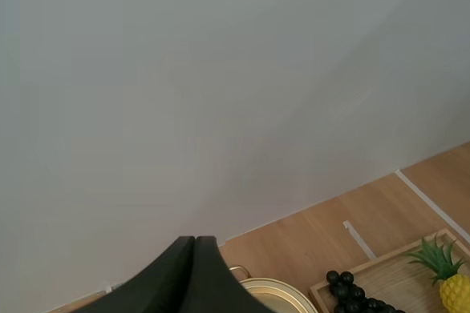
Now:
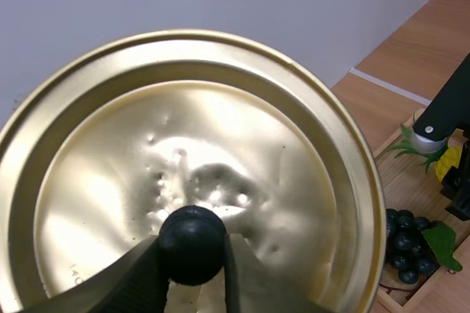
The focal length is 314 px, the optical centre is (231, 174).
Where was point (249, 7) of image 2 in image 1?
[331, 109]
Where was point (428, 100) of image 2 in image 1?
[455, 223]
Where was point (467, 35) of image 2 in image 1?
out of view
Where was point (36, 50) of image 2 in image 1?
[178, 105]
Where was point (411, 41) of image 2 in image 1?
[457, 165]
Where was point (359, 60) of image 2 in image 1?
[407, 166]
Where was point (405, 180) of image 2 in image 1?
[412, 285]
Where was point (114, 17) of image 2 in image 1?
[235, 96]
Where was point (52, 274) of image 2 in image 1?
hidden
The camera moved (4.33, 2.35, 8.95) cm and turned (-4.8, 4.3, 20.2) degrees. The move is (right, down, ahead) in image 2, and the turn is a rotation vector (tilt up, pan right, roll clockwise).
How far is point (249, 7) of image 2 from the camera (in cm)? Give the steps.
Same point in image 1: (331, 109)
Lens distortion: small
Corrected for the turn = (331, 109) rotated by (4.8, -4.3, -20.2) degrees = (275, 56)
Parallax in y = 56 - 7 = 49 px
Pixels from centre = 56 - 174 = -118 px
Depth = (focal length * move down - pixels from centre * move ahead) / parallax = (314 * 2.35 - (-118) * 8.95) / 49 = (737.9 - (-1056.1)) / 49 = 1794 / 49 = 36.6 cm
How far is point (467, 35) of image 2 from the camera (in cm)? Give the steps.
Same point in image 1: out of view, so can't triangulate
Depth by eye ~ 54.3 cm
